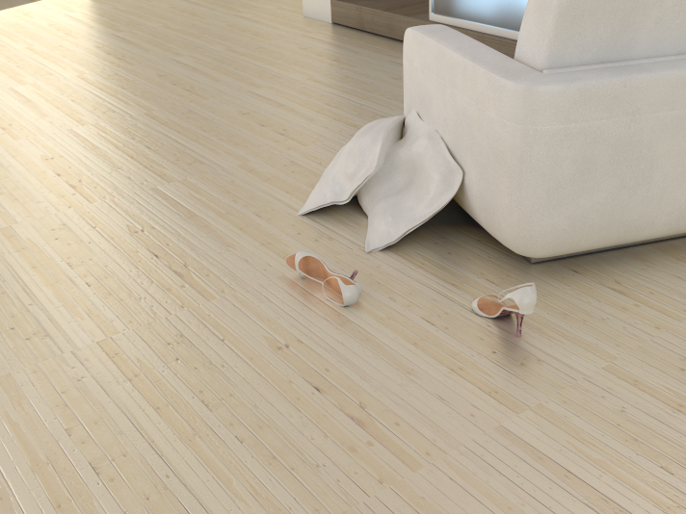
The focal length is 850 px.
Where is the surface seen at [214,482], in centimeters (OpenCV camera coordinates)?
(-26, 45, 175)

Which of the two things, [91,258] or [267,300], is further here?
[91,258]

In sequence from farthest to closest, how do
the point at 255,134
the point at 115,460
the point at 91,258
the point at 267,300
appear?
1. the point at 255,134
2. the point at 91,258
3. the point at 267,300
4. the point at 115,460

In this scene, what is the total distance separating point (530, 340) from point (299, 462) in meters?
0.70

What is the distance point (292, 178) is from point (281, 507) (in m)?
1.72

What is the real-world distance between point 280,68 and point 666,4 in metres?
2.75

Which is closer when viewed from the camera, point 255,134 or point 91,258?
point 91,258

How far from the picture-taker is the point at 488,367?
80.8 inches

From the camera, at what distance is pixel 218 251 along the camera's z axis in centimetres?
269

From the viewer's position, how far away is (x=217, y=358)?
2151 mm

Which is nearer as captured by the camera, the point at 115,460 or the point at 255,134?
the point at 115,460

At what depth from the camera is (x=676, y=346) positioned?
209 cm

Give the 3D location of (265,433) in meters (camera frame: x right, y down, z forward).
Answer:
(-0.17, 0.38, 1.88)

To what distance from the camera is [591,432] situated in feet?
5.96

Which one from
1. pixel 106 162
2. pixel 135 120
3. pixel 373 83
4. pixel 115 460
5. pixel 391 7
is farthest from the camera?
pixel 391 7

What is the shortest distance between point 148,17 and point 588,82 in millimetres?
4554

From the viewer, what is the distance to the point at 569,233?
7.75ft

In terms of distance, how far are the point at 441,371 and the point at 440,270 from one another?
51 cm

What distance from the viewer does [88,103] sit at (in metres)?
4.20

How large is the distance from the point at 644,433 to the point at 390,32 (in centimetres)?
382

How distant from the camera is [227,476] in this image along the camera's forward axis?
1764 millimetres

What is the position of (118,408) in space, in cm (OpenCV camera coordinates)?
(-51, 34, 199)

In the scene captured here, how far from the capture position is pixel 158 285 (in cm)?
251
